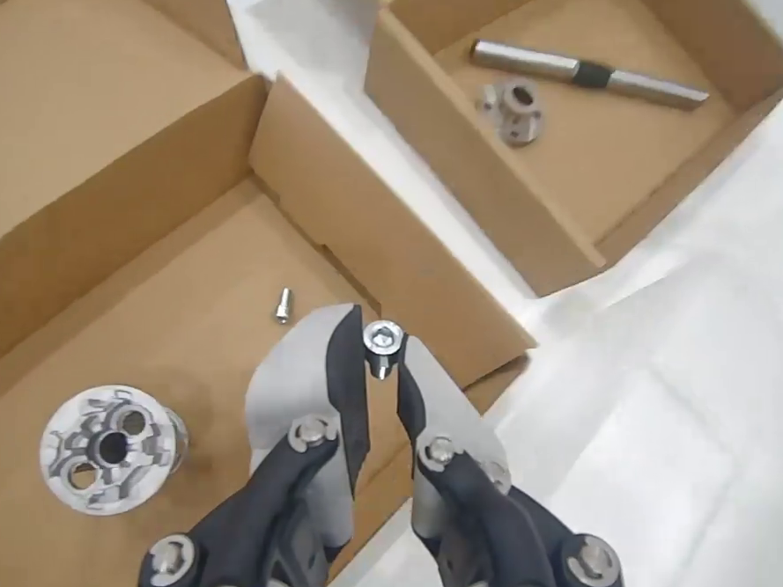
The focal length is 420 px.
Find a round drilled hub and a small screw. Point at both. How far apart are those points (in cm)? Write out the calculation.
Round drilled hub: at (107, 449), depth ~ 19.8 cm
Small screw: at (383, 342), depth ~ 13.3 cm
Offset in the image plane ~ 13.7 cm
Depth offset = 19.8 - 13.3 = 6.5 cm
Total distance = sqrt(offset in the image plane**2 + depth offset**2) = sqrt(13.7**2 + 6.5**2) = 15.2 cm
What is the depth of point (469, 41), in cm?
34.3
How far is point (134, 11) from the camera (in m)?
0.257
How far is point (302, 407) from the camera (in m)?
0.100
